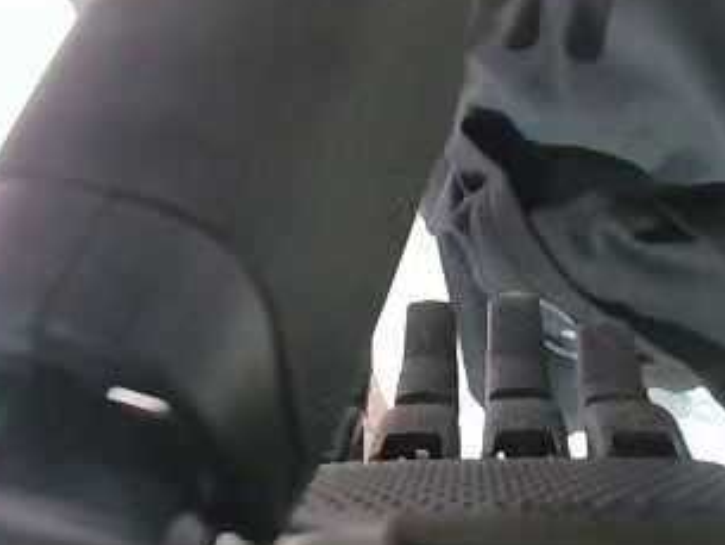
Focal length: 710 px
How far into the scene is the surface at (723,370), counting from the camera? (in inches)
~10.9 in
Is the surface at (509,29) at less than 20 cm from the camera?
No
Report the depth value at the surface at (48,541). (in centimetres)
~5.2 cm
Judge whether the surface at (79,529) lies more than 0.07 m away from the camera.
No
